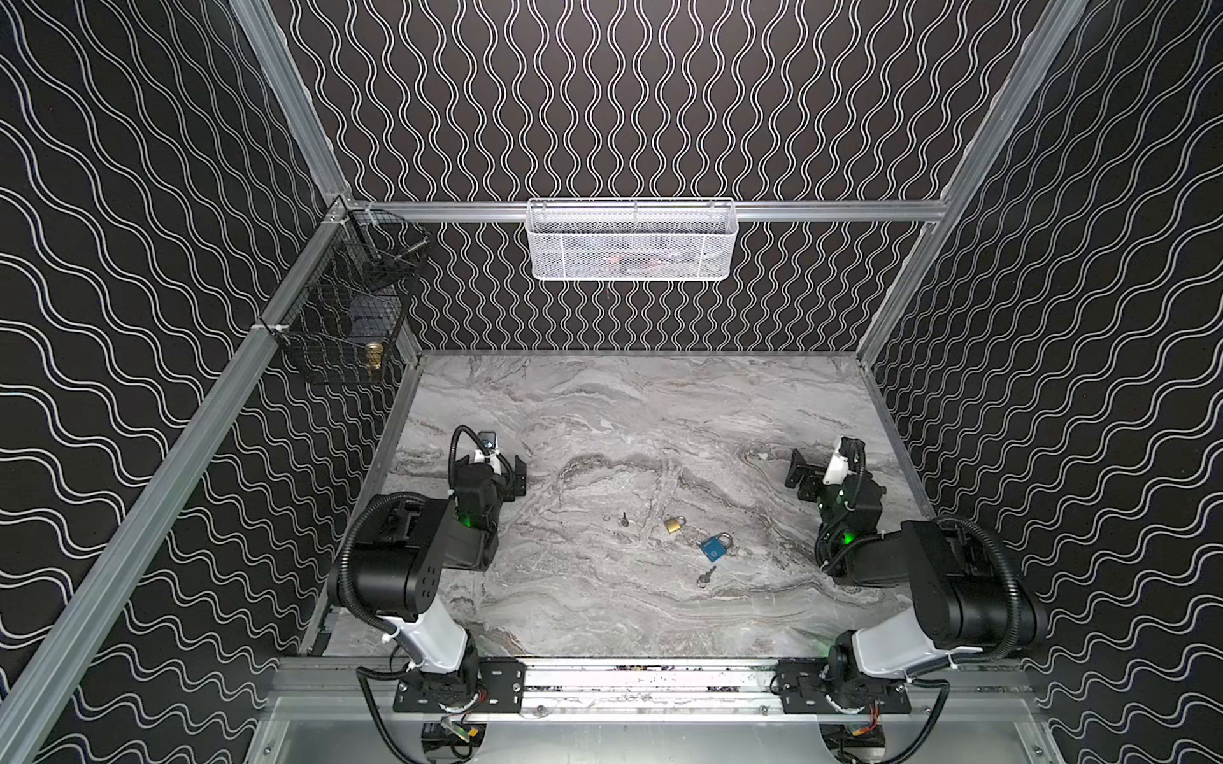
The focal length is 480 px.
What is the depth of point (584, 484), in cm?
98.7
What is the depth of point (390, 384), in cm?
117.7
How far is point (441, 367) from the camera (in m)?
1.20
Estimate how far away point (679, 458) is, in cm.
103.2
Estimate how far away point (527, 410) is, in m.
1.11
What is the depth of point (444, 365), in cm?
120.5
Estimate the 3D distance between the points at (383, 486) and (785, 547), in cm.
82.5
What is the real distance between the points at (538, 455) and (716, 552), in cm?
41.9
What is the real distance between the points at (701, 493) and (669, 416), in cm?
20.3
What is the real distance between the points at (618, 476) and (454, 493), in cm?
37.1
